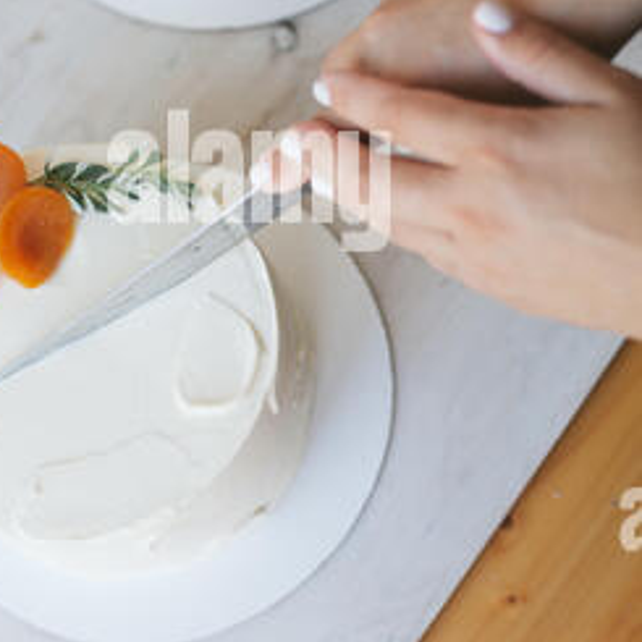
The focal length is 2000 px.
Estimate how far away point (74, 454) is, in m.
0.89
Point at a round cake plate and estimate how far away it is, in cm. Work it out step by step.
Position in the image: (263, 538)
Endpoints: (64, 638), (389, 349)
Apparent size = √((389 − 64)² + (638 − 349)²) = 435 px
Real size ≈ 20.9 cm
Depth = focal length × real size / apparent size = 2000 × 20.9 / 435 = 96.1 cm
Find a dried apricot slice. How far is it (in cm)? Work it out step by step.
Position in the image: (32, 234)
Endpoints: (19, 281), (48, 187)
Apparent size = √((48 − 19)² + (281 − 187)²) = 98 px
Real size ≈ 4.5 cm
Depth = focal length × real size / apparent size = 2000 × 4.5 / 98 = 91.8 cm
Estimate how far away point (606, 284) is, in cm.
79.2
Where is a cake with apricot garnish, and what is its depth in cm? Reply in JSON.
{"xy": [100, 399], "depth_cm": 89.5}
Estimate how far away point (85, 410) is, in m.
0.89
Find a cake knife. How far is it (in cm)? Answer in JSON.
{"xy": [163, 273], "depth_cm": 89.2}
